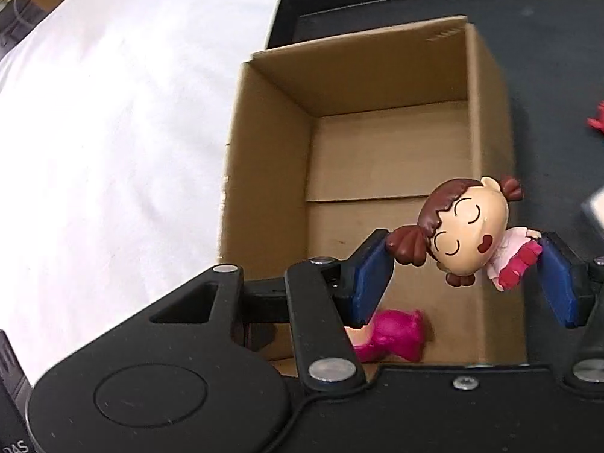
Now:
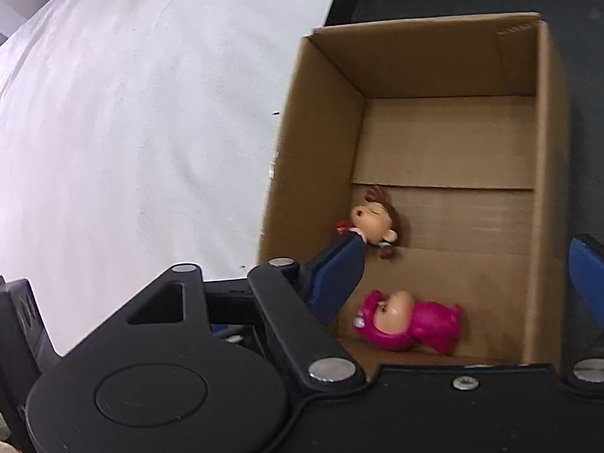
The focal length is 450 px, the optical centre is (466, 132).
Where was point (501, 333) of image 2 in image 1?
[461, 337]
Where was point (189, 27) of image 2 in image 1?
[140, 67]
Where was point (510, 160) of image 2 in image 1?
[452, 163]
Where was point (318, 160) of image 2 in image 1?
[268, 183]
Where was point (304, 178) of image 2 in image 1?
[255, 202]
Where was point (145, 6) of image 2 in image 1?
[97, 50]
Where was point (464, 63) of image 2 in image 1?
[398, 73]
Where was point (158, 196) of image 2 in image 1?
[125, 237]
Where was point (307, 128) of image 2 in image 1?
[253, 152]
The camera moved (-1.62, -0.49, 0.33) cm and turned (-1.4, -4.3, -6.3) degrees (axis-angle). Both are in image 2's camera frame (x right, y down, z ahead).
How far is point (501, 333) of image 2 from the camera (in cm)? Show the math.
Match in image 1: (461, 337)
Lens distortion: too large to triangulate
Depth by eye: about 26.4 cm
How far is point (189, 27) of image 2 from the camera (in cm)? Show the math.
Match in image 1: (140, 67)
Lens distortion: too large to triangulate
Depth by eye: about 47.2 cm
